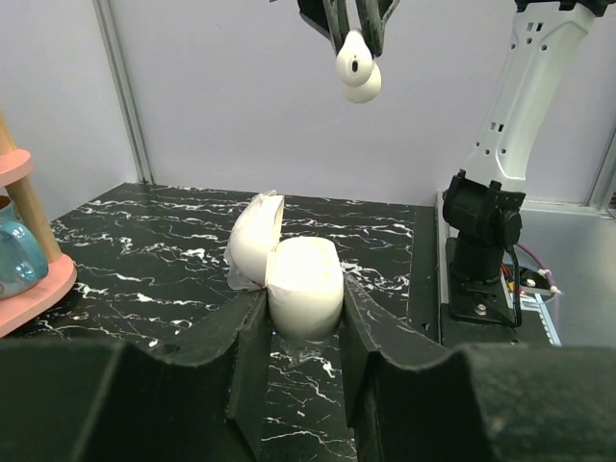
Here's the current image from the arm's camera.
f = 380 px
[request] Can you estimate how far the surface at (447,329) is from the surface at (413,184)?
[A] 43 centimetres
[B] 24 centimetres
[reply] A
[request] What is the direct line distance between the surface at (134,241) and the surface at (487,211)?
[A] 35 centimetres
[B] 57 centimetres
[C] 95 centimetres
[reply] B
[request] what is distance of the surface at (134,241) to the camera
[A] 67 centimetres
[B] 32 centimetres
[reply] A
